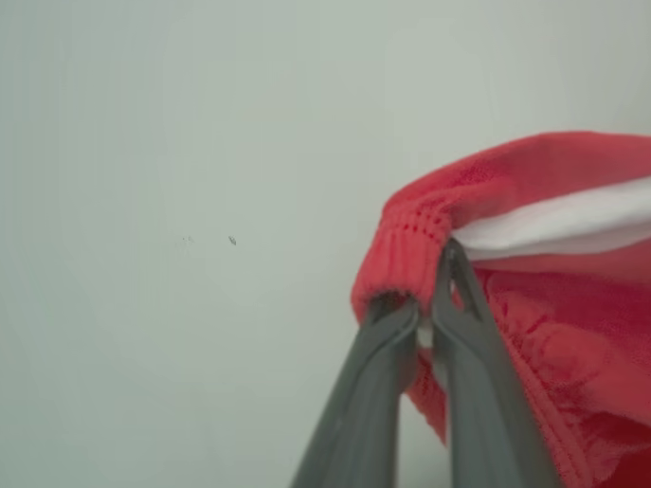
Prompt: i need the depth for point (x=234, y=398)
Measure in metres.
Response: It's roughly 0.452 m from the lens.

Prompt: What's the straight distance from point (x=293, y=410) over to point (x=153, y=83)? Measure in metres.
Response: It's about 0.319 m.

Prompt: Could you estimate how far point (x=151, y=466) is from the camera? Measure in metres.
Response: Maybe 0.440 m.

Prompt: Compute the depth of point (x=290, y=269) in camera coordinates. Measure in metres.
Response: About 0.448 m.

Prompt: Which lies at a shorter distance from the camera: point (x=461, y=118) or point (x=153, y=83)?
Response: Pretty sure it's point (x=153, y=83).

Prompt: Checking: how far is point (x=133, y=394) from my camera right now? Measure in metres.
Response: Somewhere near 0.427 m.

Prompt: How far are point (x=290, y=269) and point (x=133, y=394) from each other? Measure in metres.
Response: 0.167 m or so.

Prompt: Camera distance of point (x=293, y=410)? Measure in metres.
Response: 0.471 m.

